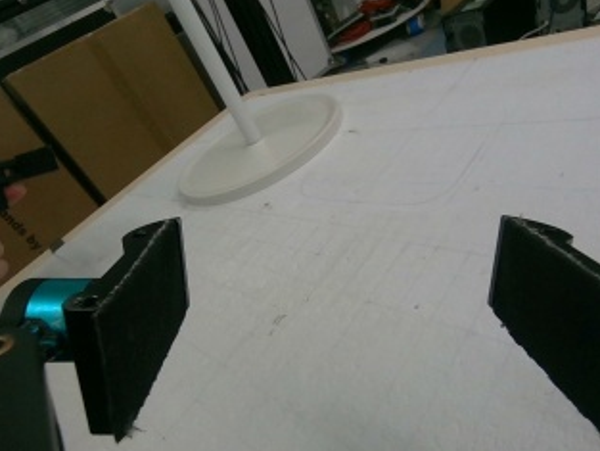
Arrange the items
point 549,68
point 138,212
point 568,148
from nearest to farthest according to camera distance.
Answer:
point 568,148 < point 549,68 < point 138,212

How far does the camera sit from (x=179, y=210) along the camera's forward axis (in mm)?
458

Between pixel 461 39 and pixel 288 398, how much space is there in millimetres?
1705

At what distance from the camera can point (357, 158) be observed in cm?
36.9

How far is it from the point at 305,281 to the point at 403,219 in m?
0.076

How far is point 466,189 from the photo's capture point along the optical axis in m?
0.269

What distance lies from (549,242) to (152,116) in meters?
1.989

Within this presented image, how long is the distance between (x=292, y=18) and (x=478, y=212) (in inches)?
100.86

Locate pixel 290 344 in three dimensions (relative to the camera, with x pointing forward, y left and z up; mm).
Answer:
(233, 5, -67)

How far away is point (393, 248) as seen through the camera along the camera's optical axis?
257mm

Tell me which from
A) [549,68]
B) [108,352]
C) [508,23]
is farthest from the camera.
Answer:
[508,23]

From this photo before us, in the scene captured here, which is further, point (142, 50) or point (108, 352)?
point (142, 50)

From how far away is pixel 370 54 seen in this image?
2.703 metres

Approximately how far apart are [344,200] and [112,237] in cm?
30.5

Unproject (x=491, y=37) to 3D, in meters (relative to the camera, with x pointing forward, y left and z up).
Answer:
(1.532, -0.704, 0.691)

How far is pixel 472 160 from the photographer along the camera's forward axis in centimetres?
29.0

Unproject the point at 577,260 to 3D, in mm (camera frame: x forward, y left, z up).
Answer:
(74, -49, -6)

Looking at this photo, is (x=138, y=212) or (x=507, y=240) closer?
(x=507, y=240)

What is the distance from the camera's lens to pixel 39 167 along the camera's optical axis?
1.272ft

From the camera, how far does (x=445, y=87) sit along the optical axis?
0.400m

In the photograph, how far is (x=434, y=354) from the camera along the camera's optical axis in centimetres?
19.0

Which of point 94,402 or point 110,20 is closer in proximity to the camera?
point 94,402

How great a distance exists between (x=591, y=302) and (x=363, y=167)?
0.287 meters
